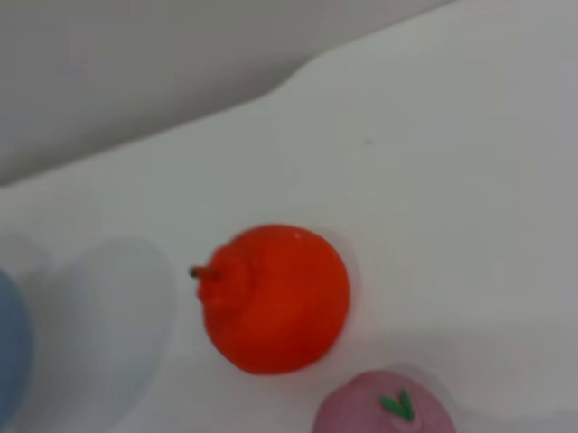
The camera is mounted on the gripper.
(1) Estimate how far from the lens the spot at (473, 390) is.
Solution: From the viewpoint of this photo, the spot at (473, 390) is 0.286m away.
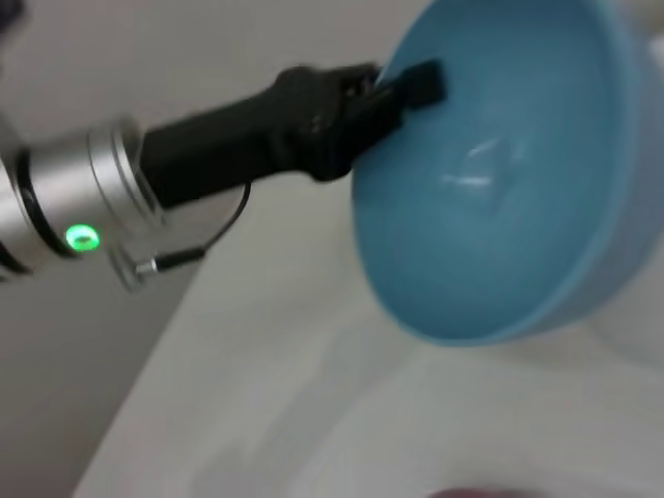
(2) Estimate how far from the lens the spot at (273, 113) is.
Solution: From the viewpoint of this photo, the spot at (273, 113) is 0.343m away.
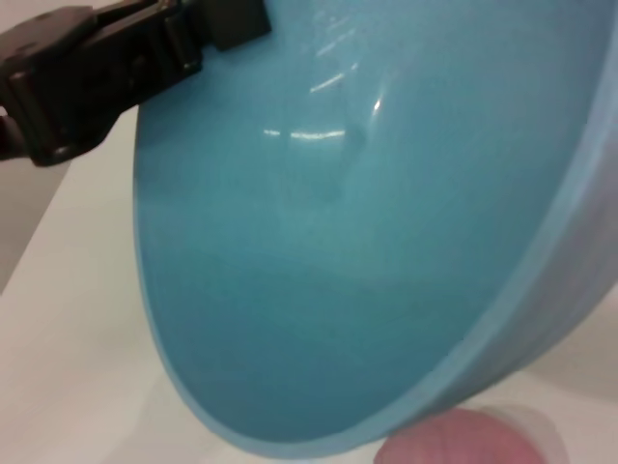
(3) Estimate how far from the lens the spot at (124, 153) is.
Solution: From the viewpoint of this photo, the spot at (124, 153) is 0.610m away.
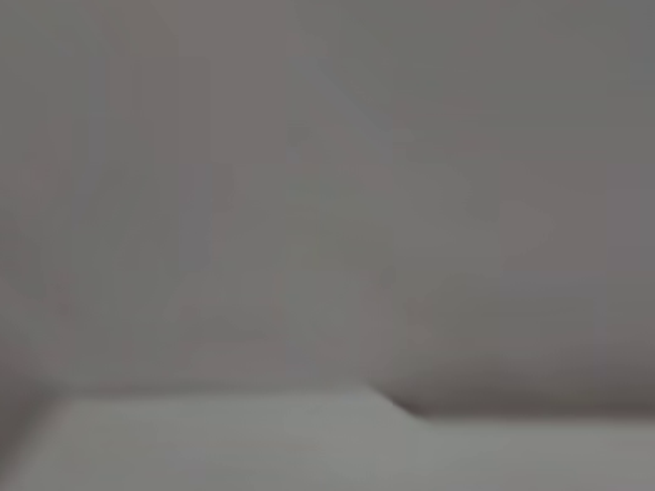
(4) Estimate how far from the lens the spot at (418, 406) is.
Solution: From the viewpoint of this photo, the spot at (418, 406) is 0.648m away.
